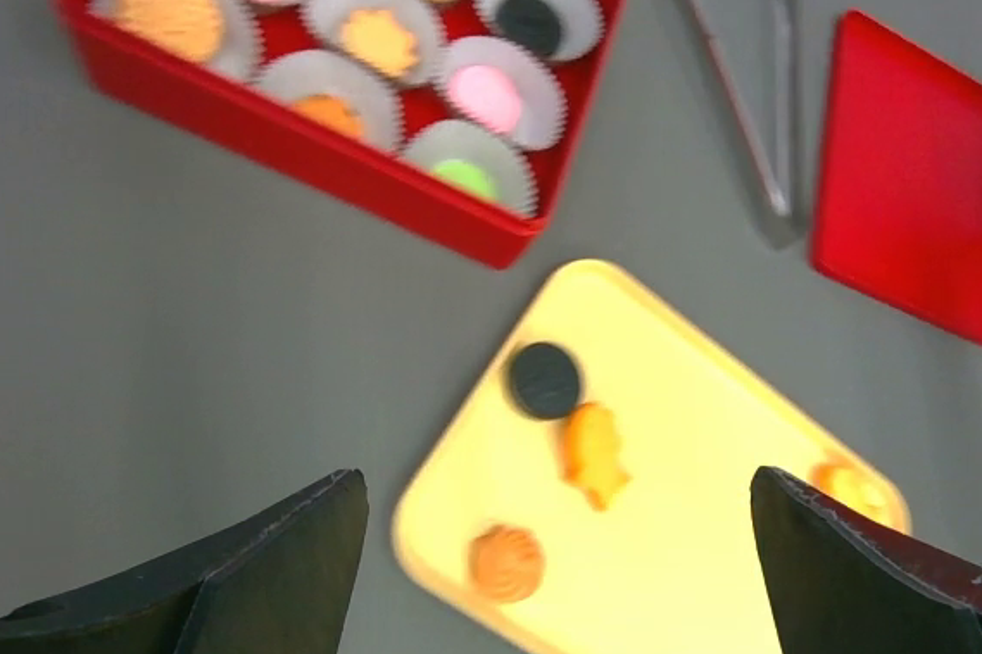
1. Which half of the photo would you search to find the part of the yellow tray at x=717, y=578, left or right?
right
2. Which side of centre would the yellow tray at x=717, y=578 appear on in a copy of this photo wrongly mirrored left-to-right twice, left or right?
right
